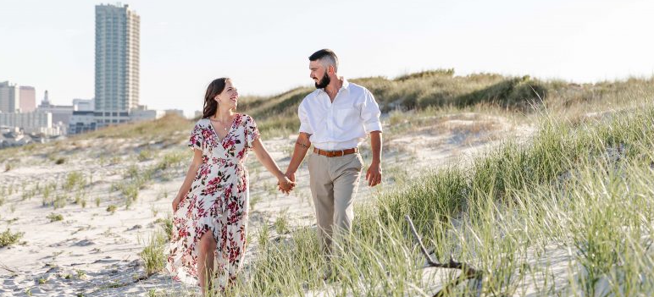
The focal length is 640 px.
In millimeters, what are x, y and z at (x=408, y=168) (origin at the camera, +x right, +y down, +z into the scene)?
(1572, 391, 12259)

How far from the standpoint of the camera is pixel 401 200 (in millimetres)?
6464

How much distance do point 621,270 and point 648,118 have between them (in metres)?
4.32

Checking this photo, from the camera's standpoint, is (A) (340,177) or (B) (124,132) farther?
(B) (124,132)

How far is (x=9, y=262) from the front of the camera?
321 inches

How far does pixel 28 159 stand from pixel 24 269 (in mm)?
24261

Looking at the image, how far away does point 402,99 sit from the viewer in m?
28.5

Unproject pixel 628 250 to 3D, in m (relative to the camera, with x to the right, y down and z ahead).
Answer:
(1.22, 0.42, 2.57)

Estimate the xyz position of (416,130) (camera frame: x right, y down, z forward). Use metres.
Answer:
(2.36, -0.47, 16.83)

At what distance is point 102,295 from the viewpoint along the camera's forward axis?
6330 mm

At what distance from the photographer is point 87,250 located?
8606 mm

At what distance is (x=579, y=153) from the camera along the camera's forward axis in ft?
20.1

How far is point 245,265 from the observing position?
22.5 ft

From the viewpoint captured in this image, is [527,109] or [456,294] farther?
[527,109]

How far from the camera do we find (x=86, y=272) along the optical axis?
7.33 m

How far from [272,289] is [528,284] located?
141 cm

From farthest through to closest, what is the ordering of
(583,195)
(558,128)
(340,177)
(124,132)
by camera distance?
(124,132) → (558,128) → (340,177) → (583,195)

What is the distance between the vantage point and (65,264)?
7.85m

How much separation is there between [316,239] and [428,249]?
4.88ft

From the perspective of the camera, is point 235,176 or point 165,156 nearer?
point 235,176

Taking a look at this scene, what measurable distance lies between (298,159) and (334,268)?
1746 millimetres

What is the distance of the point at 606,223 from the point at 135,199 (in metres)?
10.9

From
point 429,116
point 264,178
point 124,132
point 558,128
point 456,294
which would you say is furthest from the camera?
point 124,132
